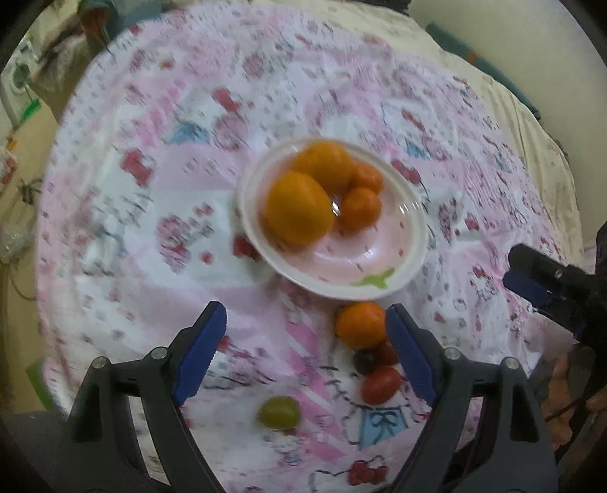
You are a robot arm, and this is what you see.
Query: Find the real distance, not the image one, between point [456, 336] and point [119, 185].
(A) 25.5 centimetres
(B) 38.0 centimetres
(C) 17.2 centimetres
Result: B
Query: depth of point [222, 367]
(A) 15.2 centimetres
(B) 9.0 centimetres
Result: A
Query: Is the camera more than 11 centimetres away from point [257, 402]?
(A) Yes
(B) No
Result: A
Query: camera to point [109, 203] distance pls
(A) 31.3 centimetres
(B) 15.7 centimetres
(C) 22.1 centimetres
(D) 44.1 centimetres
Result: B
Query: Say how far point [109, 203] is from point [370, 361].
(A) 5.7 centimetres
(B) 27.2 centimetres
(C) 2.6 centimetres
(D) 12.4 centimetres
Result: B
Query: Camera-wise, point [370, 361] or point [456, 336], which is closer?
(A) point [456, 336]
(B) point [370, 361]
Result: B
